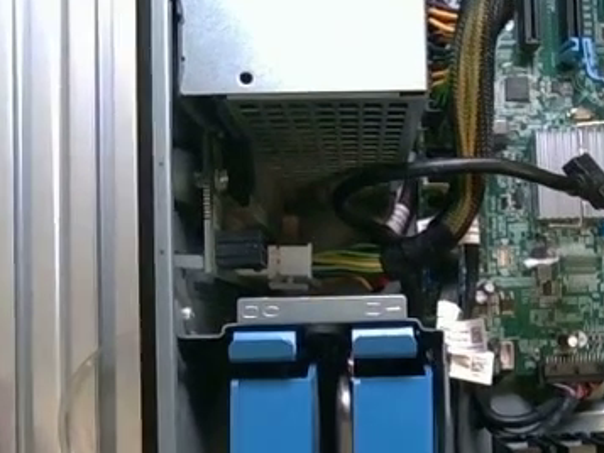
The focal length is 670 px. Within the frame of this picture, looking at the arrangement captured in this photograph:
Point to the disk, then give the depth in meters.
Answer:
(393, 401), 0.171 meters

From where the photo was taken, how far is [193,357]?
0.585ft

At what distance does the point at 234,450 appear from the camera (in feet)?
0.563

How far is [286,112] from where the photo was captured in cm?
19.0

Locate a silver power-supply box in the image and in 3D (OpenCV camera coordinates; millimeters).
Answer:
(300, 14), at (0, -54, 179)

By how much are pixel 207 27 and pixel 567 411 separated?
224 mm

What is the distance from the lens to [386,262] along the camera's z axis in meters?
0.247

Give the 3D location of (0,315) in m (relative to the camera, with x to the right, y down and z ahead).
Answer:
(-0.152, 0.046, 0.355)

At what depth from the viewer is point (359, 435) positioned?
0.559ft

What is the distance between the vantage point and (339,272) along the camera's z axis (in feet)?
0.802

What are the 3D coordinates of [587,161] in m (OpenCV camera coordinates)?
(0.116, -0.027, 0.261)

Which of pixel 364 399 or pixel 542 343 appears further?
pixel 542 343

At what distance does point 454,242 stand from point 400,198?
0.083m

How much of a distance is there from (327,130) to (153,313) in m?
0.077

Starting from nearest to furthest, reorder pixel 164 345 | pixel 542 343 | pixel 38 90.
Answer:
pixel 164 345 < pixel 542 343 < pixel 38 90

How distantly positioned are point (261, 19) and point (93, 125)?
21.0 cm

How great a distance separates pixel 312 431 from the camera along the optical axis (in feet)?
0.568

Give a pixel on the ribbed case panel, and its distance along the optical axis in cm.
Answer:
(19, 225), 36.1 cm

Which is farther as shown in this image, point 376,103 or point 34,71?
point 34,71

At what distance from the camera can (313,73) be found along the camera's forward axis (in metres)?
0.176
